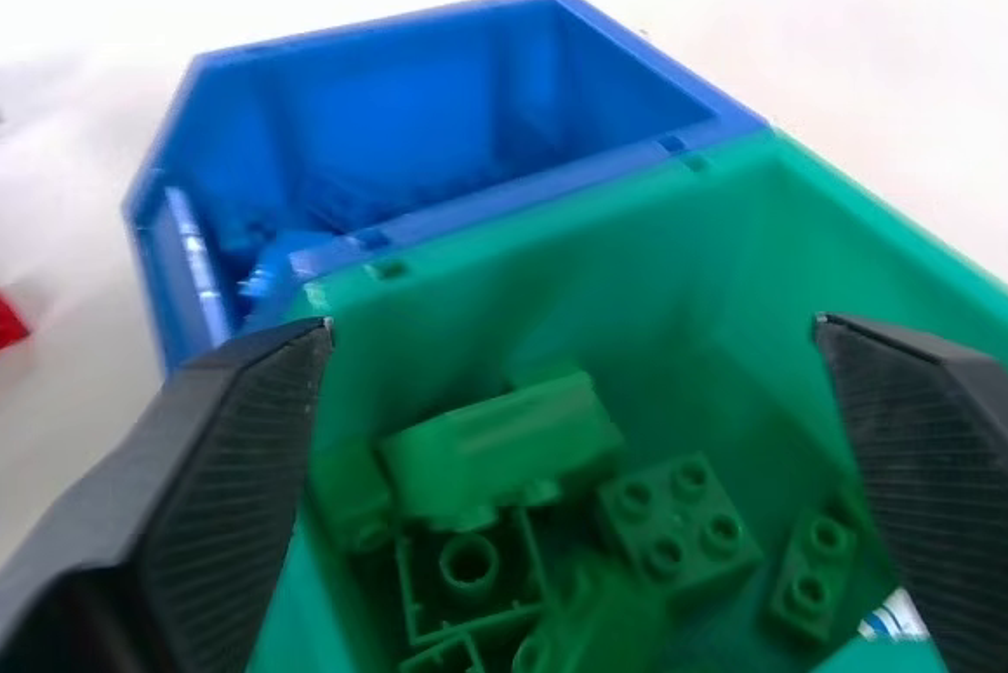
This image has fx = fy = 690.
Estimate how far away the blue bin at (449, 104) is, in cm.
23.9
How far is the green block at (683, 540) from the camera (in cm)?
16.4
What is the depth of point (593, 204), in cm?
18.0
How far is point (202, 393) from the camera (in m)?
0.069
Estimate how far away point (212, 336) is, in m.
0.165
